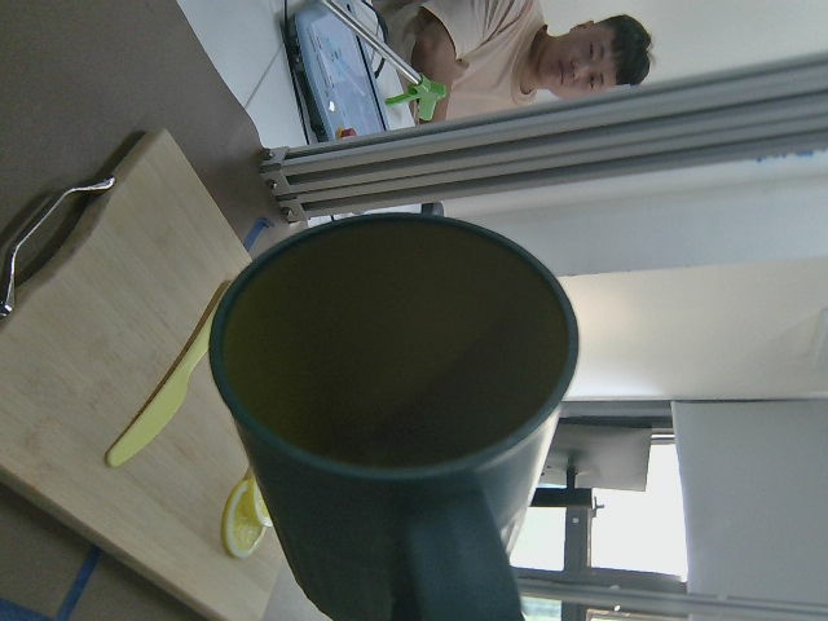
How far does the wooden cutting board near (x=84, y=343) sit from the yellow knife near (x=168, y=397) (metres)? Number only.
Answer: 0.074
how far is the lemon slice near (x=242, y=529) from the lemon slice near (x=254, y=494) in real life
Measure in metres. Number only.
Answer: 0.027
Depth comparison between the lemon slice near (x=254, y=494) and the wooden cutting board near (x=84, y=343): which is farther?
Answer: lemon slice
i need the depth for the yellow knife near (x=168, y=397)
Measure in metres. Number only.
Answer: 0.405
